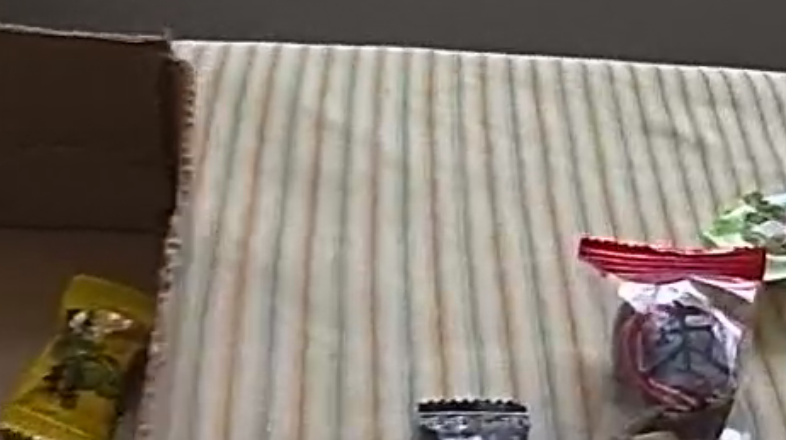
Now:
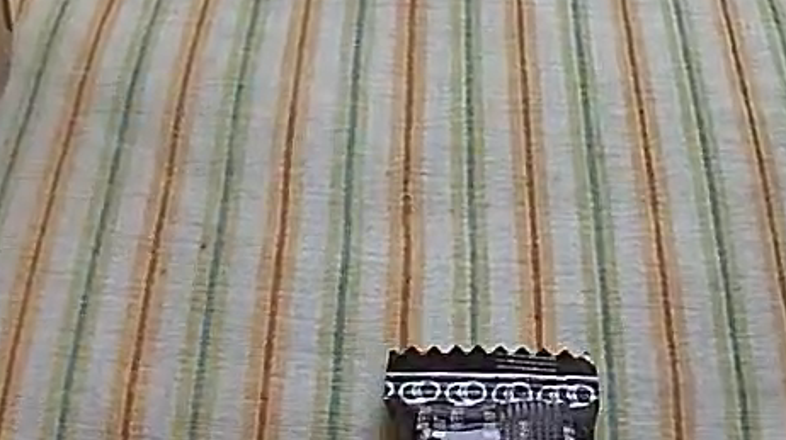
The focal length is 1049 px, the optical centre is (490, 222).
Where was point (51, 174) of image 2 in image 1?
[233, 315]
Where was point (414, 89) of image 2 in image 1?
[439, 275]
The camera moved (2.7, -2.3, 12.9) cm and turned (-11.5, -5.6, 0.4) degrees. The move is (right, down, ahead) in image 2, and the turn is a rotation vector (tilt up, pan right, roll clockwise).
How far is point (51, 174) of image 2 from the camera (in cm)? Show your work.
Match in image 1: (233, 315)
Lens distortion: too large to triangulate
Estimated depth ≈ 15.7 cm
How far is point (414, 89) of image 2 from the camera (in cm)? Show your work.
Match in image 1: (439, 275)
Lens distortion: small
Corrected for the turn = (439, 275) rotated by (11.5, 5.6, -0.4) degrees = (542, 63)
Parallax in x = 542 - 414 = 128 px
Pixels from centre = 542 - 490 = 52 px
Depth = (focal length × move right - pixels from centre × move ahead) / parallax = (1049 × 2.7 - 52 × 12.9) / 128 = (2832.3 - 670.8) / 128 = 2161.5 / 128 = 16.9 cm
